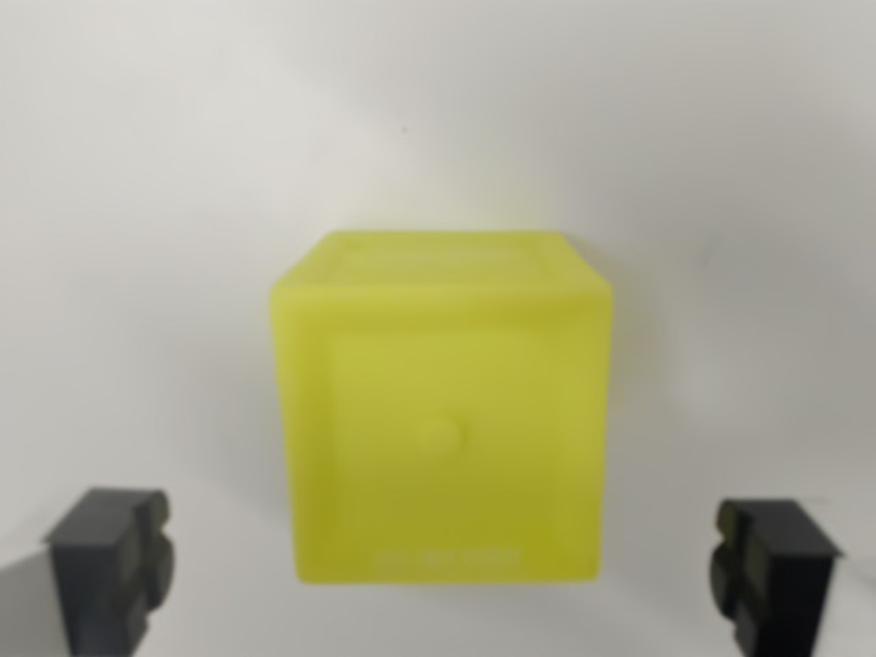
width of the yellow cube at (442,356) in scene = 5.5cm
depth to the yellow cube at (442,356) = 11.6cm
